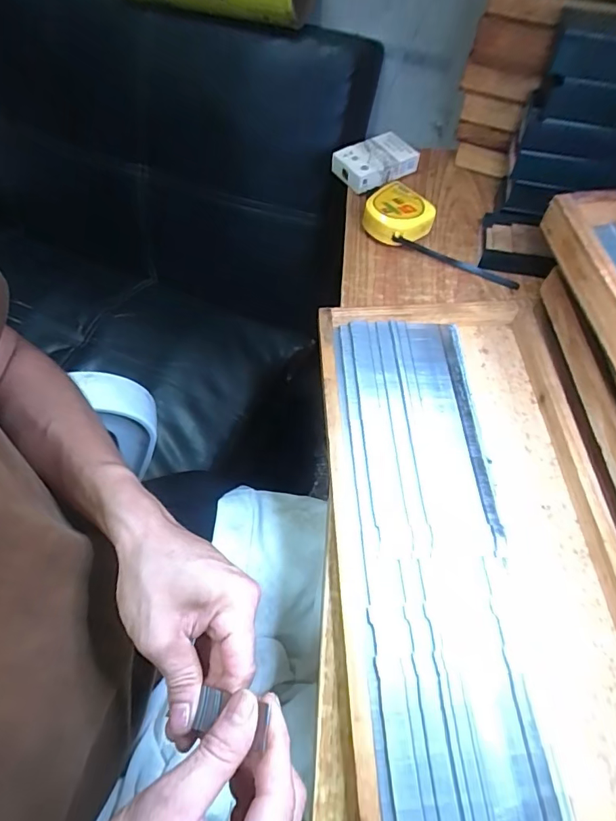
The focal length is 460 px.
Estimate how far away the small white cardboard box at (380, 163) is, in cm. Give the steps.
Endpoints: (337, 178), (412, 147)
Physical size ≈ 9.6 cm
Apparent size = √((412 - 337)² + (178 - 147)²) = 81 px
Depth = focal length · physical size / apparent size = 460 · 9.6 / 81 = 54.5 cm
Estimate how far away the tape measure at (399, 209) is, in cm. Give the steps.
Endpoints: (362, 214), (436, 214)
Physical size ≈ 7.9 cm
Apparent size = 436 - 362 = 74 px
Depth = focal length · physical size / apparent size = 460 · 7.9 / 74 = 49.1 cm
